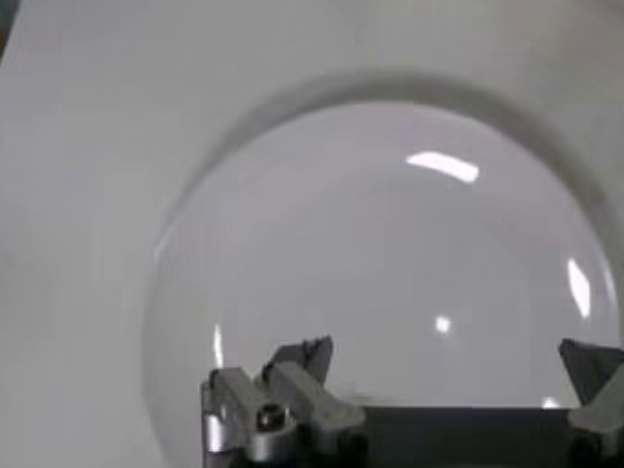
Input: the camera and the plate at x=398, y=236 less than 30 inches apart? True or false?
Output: true
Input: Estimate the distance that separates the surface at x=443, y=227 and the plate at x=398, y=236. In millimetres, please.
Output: approx. 32 millimetres
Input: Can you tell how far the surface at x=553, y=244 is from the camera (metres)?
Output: approx. 0.39 metres
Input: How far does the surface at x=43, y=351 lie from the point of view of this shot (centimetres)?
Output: approx. 44 centimetres
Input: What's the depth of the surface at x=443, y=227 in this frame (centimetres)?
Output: approx. 40 centimetres
